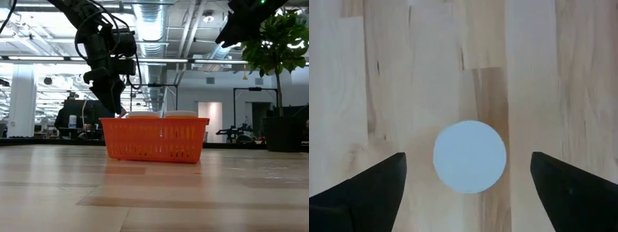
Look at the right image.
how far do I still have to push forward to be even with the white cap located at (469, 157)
Approx. 0.9 inches.

